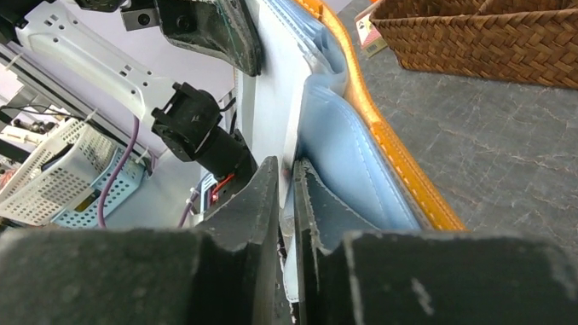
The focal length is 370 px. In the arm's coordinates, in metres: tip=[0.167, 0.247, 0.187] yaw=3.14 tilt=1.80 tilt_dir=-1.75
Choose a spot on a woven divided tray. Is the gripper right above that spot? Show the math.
Woven divided tray: at (552, 30)
Spot straight below the gripper: (284, 162)
Gap right in the picture ≈ 0.150 m
Gap up in the picture ≈ 0.132 m
Picture right, in the arm's axes = (cos(yaw), sin(yaw)) = (cos(3.14), sin(3.14)) = (-1.000, 0.002)
Picture up, in the arm's axes = (-sin(yaw), cos(yaw)) = (-0.002, -1.000)
Move = gap right * picture right + gap up * picture up = 0.150 * (-1.000, 0.002) + 0.132 * (-0.002, -1.000) = (-0.150, -0.132) m
Goal = tip + move = (0.167, 0.247) + (-0.150, -0.132) = (0.017, 0.115) m
Distance to move = sqrt((-0.150)^2 + (-0.132)^2) = 0.200 m
Lined up (within 0.02 m)? 0.200 >= 0.02, so no
